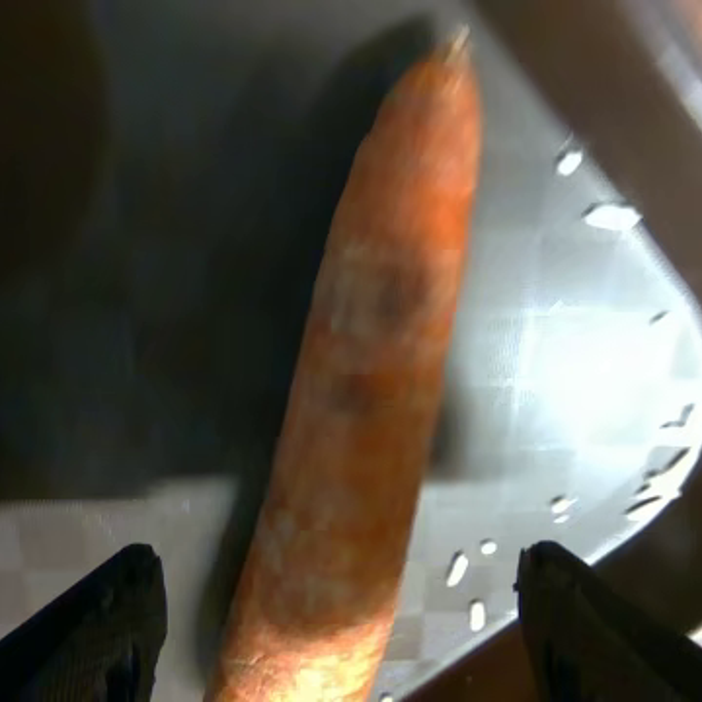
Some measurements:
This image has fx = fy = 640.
(1) In the end effector's frame, what displacement reaches the carrot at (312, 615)?
Solution: 0.002m to the left, 0.002m down, 0.005m back
